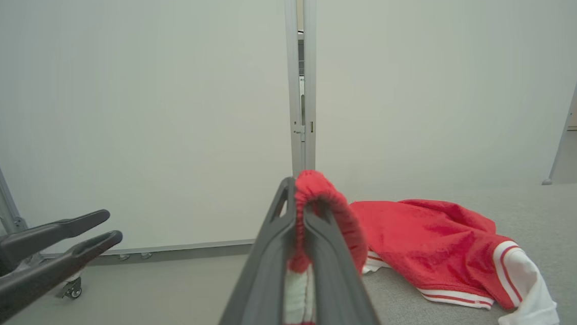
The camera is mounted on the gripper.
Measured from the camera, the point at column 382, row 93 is 787 mm away.
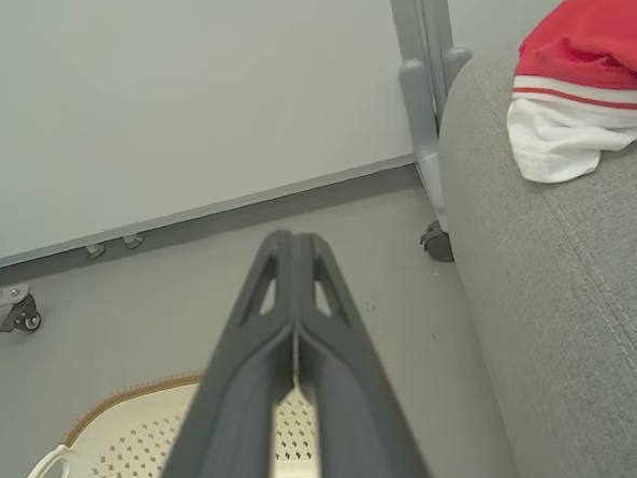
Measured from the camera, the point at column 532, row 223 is 342 mm away.
